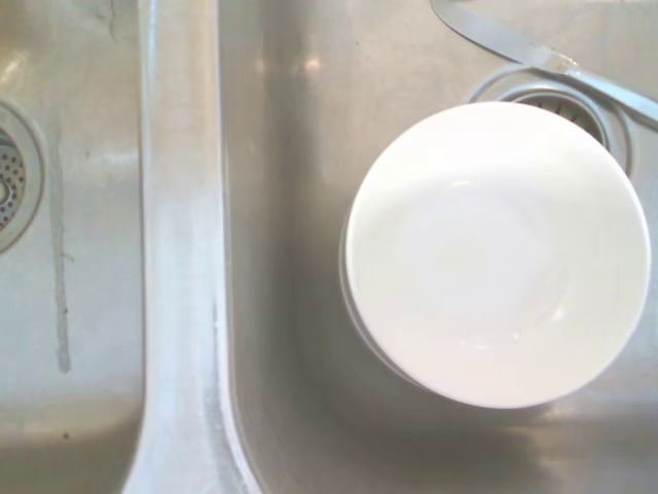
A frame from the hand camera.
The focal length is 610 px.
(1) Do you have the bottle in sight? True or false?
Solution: False.
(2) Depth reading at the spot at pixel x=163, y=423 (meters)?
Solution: 0.215m, roughly.
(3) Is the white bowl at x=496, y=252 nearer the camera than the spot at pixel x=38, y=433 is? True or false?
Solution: True.
